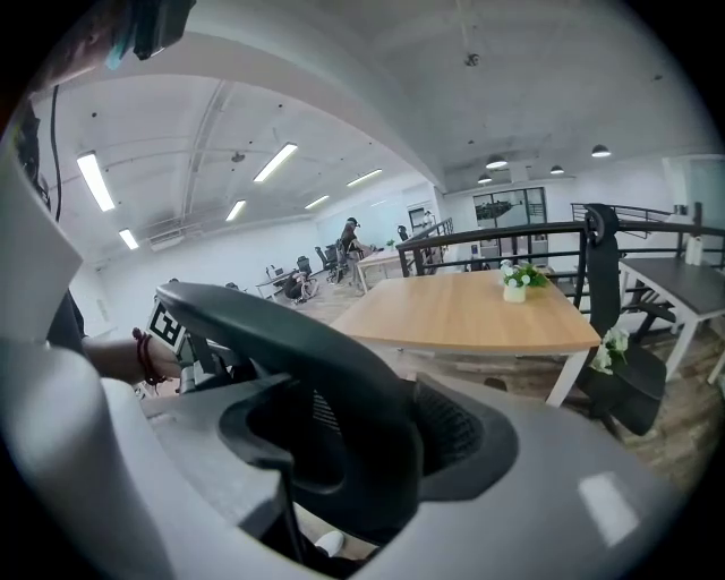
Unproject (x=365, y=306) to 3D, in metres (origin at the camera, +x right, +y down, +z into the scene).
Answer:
(0.007, 0.117, 1.076)

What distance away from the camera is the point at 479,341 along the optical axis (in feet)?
1.693

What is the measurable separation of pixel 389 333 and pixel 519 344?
50.0 cm

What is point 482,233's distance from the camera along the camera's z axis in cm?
116.3

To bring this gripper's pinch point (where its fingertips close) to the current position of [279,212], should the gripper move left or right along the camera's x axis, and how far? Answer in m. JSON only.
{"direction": "left", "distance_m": 3.129}

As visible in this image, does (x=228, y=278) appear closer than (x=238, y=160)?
No

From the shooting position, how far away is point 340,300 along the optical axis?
370.3 centimetres

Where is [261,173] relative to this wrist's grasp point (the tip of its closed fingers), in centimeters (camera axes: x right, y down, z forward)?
(-181.5, -207.4, 230.8)

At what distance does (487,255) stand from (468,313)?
28.261ft

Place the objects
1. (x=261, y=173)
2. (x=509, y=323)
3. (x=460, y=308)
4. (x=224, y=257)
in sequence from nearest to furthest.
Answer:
(x=509, y=323)
(x=460, y=308)
(x=261, y=173)
(x=224, y=257)

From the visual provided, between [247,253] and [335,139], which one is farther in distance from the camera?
[247,253]

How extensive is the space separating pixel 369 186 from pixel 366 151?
1298 millimetres

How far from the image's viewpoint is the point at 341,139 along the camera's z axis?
3365 millimetres

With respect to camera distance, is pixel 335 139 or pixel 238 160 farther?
pixel 335 139

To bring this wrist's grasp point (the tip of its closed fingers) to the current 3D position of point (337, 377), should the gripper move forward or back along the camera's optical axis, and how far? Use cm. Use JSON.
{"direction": "back", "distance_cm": 3.0}

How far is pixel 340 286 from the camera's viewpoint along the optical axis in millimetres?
4786

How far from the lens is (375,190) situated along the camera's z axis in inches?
212.23

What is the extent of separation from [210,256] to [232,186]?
7.503 ft

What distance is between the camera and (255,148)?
100.87 inches

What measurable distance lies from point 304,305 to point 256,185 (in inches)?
146.28

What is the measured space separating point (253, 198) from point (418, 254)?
228.59 inches

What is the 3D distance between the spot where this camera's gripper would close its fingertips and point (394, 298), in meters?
0.982

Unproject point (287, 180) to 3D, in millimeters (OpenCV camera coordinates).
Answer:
(-2343, -3269, 4433)

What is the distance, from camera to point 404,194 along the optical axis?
520.7 centimetres

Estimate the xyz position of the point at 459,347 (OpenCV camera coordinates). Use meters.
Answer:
(0.339, 0.211, 0.546)

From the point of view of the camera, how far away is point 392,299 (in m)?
1.056

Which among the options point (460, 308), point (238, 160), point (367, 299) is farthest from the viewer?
point (238, 160)
